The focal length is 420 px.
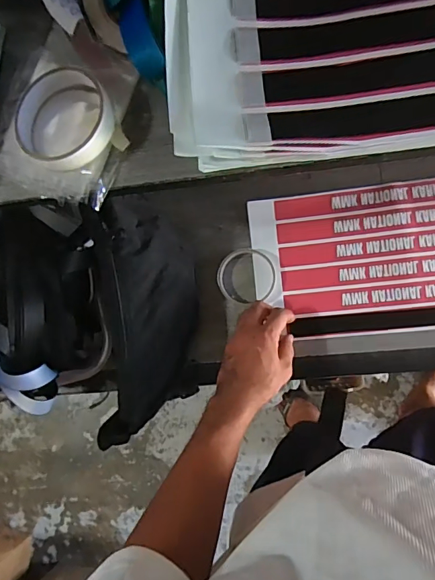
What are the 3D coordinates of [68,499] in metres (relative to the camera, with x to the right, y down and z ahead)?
(-0.519, 0.727, 1.475)

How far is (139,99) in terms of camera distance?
37.0 cm

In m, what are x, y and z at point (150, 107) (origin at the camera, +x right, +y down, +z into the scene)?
(-0.058, -0.158, 0.367)

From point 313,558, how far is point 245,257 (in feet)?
1.337

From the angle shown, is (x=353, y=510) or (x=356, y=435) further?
(x=356, y=435)

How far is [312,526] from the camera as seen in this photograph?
12.96 inches

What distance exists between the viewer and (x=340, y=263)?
617mm

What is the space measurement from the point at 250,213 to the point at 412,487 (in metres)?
0.407

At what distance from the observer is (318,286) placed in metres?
0.619

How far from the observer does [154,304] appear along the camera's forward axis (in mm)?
555

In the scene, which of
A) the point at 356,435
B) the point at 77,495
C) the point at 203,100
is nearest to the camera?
the point at 203,100

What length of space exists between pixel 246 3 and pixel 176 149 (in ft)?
0.421

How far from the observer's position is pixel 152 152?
36.1cm

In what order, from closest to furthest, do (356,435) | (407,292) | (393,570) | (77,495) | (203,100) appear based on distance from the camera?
(393,570) → (203,100) → (407,292) → (356,435) → (77,495)

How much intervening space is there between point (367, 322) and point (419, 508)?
1.052 ft

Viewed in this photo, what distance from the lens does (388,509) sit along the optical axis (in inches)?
12.78

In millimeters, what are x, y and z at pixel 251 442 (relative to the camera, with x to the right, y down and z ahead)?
(111, 497, 1387)

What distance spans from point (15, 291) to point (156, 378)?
213mm

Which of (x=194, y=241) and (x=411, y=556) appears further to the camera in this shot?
(x=194, y=241)

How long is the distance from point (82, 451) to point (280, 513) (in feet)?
4.394

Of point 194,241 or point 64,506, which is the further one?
point 64,506

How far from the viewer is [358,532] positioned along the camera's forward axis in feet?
1.003

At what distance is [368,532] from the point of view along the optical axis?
30.3cm
